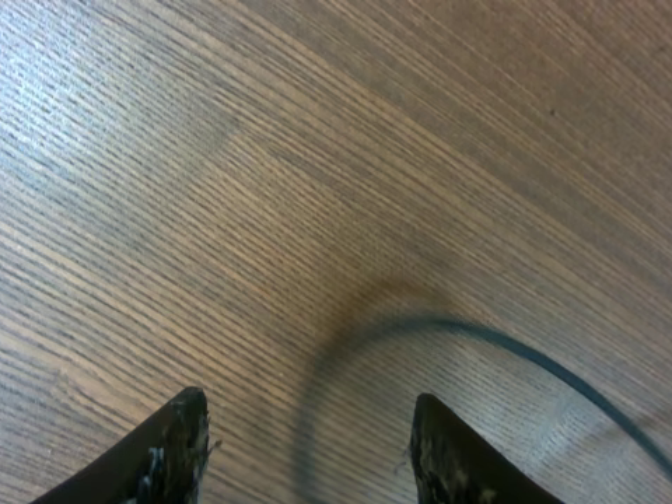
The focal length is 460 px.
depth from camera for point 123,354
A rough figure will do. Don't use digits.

Fourteen centimetres.

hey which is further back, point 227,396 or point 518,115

Point 518,115.

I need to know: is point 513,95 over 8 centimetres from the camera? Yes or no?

Yes.

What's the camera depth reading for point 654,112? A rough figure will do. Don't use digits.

Nineteen centimetres.

